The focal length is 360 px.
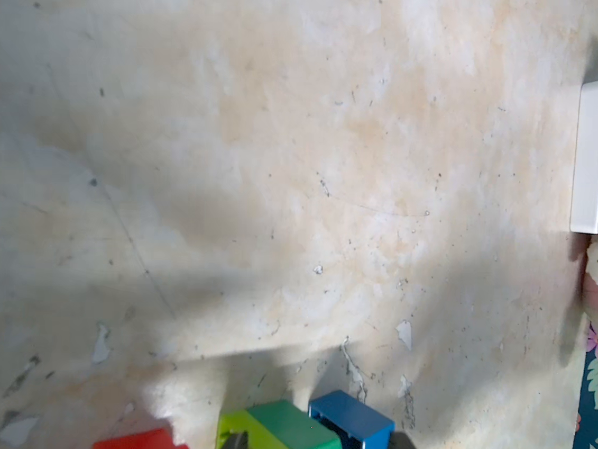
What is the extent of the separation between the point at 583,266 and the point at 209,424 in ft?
1.619

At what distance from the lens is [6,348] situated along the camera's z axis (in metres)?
0.086

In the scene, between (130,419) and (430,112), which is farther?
(430,112)

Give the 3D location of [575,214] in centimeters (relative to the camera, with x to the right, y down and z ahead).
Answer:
(30.0, -1.0, 36.5)

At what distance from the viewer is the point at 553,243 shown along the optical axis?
1.110ft

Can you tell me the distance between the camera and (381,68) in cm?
16.2

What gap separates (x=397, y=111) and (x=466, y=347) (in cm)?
15.9

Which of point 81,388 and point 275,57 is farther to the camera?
point 275,57

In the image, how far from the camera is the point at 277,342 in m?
0.134

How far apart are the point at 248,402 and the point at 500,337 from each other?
232 millimetres

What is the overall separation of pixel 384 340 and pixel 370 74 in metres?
0.118

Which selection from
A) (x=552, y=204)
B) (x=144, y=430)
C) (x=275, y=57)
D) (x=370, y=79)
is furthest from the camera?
(x=552, y=204)

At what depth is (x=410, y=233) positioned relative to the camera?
0.182 meters

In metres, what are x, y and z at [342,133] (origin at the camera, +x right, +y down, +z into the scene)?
(0.018, -0.035, 0.148)

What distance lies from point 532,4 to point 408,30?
168mm

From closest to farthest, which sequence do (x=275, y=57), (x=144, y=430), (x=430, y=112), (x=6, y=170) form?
(x=6, y=170) → (x=144, y=430) → (x=275, y=57) → (x=430, y=112)

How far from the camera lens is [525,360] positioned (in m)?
0.311

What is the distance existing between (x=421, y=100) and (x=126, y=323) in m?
0.161

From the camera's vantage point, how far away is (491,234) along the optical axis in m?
0.245

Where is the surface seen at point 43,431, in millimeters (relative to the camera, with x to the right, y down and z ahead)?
(-65, 50, 91)

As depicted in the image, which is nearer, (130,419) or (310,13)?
(130,419)

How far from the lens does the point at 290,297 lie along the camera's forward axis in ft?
0.447

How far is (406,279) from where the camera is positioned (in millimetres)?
183
